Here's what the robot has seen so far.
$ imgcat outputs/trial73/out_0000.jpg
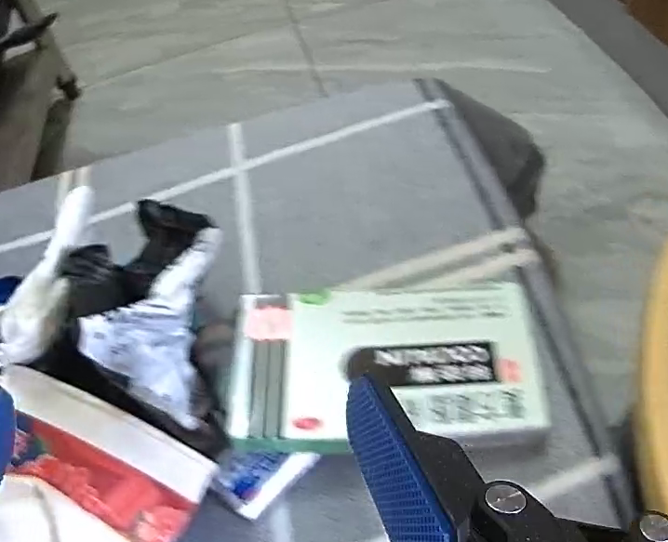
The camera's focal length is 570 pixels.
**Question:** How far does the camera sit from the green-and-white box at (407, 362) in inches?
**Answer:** around 9 inches

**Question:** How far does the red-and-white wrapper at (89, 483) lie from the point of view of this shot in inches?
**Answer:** around 7 inches

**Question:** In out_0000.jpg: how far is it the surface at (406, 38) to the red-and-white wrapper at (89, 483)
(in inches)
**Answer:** around 32 inches

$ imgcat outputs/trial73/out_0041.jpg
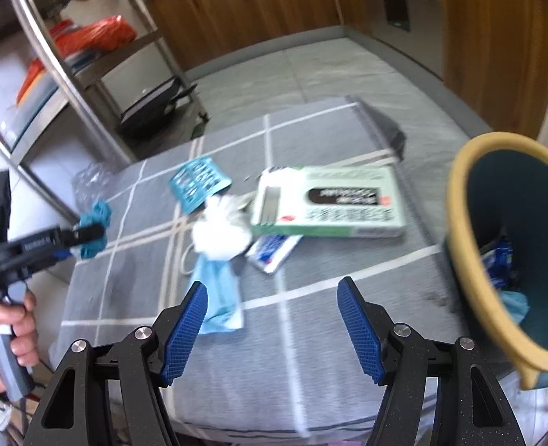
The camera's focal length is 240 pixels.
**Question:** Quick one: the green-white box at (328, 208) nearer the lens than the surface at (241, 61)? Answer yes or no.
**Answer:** yes

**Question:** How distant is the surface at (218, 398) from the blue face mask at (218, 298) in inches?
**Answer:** around 3 inches

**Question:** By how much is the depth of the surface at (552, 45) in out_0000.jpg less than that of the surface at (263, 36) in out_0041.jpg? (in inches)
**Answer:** 17 inches

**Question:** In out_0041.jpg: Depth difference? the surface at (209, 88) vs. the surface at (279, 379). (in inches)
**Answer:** around 41 inches

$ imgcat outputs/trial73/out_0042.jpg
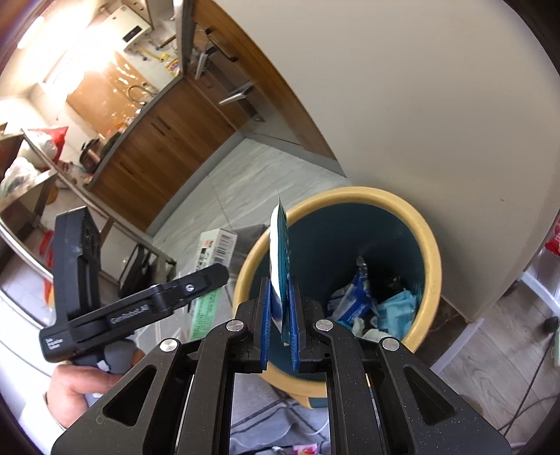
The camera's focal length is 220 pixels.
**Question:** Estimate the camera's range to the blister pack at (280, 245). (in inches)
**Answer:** around 5 inches

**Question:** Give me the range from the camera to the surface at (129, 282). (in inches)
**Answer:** around 34 inches

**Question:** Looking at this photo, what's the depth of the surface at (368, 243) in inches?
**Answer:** around 13 inches

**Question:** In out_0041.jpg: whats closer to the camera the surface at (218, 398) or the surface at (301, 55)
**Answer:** the surface at (218, 398)

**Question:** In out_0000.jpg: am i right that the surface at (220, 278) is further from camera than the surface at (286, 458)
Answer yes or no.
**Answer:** yes

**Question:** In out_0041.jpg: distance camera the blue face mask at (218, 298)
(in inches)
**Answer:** around 7 inches

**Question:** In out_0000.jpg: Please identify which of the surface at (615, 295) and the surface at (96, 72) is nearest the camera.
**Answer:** the surface at (615, 295)

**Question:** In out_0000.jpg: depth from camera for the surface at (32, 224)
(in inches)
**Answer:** around 14 inches

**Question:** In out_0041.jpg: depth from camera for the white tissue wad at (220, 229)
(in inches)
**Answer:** around 8 inches

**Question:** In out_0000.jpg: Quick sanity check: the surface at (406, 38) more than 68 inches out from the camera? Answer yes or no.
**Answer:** no

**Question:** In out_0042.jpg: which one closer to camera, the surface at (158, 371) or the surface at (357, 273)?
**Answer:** the surface at (158, 371)

